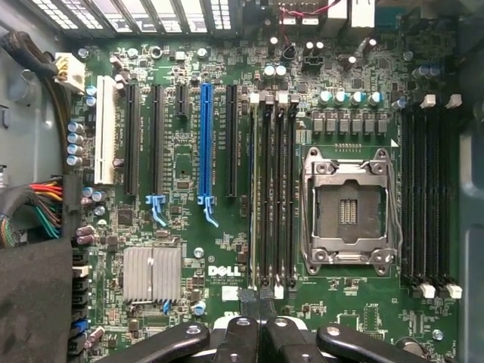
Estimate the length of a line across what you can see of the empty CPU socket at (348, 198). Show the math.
Real size ≈ 8.4 cm
Edges: (348, 263), (349, 159)
Size in pixels = √((349 - 348)² + (263 - 159)²) = 104 px
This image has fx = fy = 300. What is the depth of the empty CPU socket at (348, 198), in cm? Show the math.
Depth = focal length · real size / size in pixels = 300 · 8.4 / 104 = 24.2 cm
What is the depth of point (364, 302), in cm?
24.2
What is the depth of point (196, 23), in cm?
22.9
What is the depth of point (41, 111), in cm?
22.5
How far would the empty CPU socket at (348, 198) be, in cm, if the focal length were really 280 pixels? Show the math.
Depth = focal length · real size / size in pixels = 280 · 8.4 / 104 = 22.6 cm
